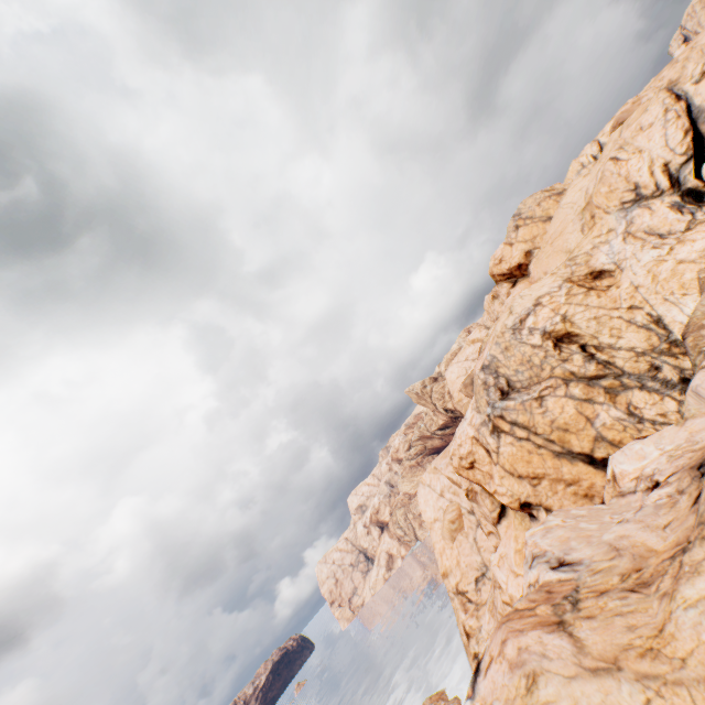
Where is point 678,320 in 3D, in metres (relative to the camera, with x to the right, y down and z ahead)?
(22.25, -2.22, 24.09)

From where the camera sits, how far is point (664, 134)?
2612cm

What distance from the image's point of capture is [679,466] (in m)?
14.9

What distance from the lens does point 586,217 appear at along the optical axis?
32.7 meters

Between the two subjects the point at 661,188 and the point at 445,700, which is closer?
the point at 661,188

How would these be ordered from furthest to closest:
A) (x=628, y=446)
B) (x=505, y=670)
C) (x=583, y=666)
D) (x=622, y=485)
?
1. (x=628, y=446)
2. (x=622, y=485)
3. (x=505, y=670)
4. (x=583, y=666)

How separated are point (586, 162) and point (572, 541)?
59.5 meters

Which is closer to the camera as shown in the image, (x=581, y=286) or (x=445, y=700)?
(x=581, y=286)

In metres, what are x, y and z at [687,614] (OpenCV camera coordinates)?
(8.47, 6.60, 8.90)

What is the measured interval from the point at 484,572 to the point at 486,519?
1589 cm

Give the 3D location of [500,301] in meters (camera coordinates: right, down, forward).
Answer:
(21.62, -7.47, 51.44)

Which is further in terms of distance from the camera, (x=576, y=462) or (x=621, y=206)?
(x=621, y=206)

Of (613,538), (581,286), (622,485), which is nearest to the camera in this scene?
(613,538)

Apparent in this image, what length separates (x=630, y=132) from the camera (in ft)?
92.4

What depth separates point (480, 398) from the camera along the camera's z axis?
33.2 m

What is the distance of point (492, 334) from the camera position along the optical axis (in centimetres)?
3400

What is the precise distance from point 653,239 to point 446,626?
67.6 meters

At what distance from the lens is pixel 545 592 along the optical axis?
42.3ft

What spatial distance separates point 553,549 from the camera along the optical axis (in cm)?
1544

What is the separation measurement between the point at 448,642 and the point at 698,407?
60073 millimetres

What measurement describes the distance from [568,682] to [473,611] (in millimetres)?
47807

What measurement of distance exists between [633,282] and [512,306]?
347 inches

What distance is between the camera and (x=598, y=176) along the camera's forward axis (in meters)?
30.2
